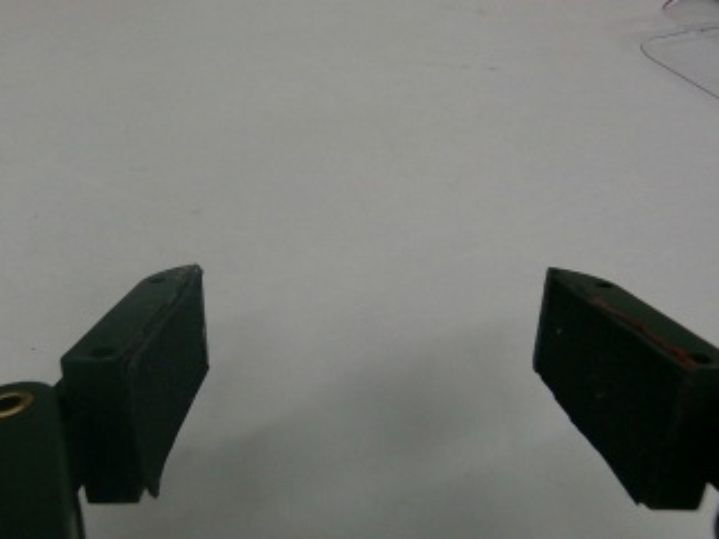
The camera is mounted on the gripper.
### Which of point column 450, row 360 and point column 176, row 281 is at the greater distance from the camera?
point column 450, row 360

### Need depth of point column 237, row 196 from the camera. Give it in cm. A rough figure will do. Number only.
22

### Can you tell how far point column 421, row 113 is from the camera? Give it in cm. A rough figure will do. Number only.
28

